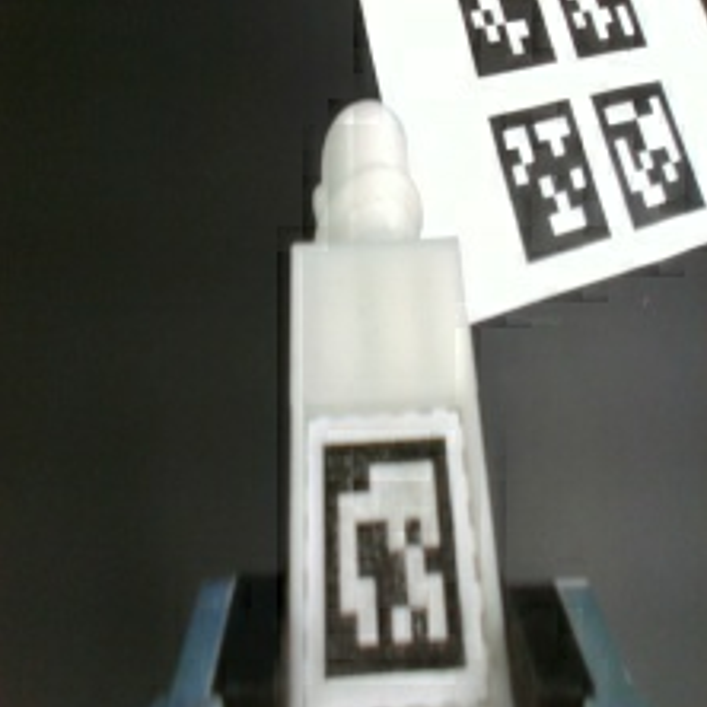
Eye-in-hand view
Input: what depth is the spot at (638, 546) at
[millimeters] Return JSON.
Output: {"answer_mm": 199}
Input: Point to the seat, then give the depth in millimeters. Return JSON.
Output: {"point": null, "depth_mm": null}
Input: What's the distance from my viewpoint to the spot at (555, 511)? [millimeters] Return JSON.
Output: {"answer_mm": 197}
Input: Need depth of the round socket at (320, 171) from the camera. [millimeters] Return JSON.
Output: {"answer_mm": null}
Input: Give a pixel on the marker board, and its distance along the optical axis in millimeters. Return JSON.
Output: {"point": [571, 141], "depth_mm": 238}
